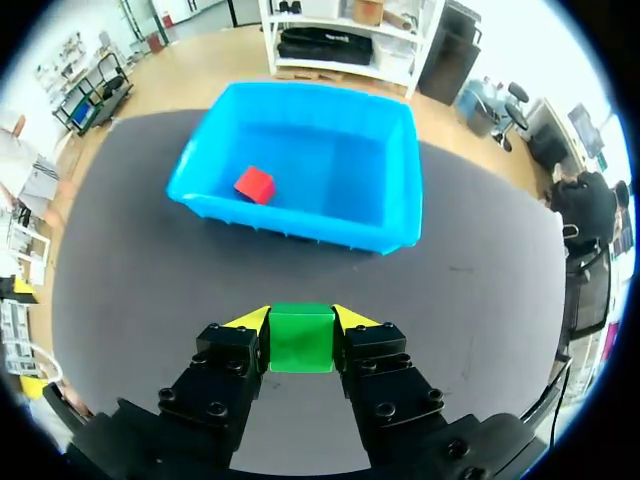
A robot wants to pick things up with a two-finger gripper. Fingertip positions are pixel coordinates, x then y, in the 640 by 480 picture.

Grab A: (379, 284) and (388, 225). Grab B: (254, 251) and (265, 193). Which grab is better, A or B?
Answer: B

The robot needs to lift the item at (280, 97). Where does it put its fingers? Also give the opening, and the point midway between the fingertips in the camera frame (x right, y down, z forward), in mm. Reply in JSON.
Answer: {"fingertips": [[270, 253], [290, 198]], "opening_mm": 54, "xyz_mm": [-25, -7, 186]}

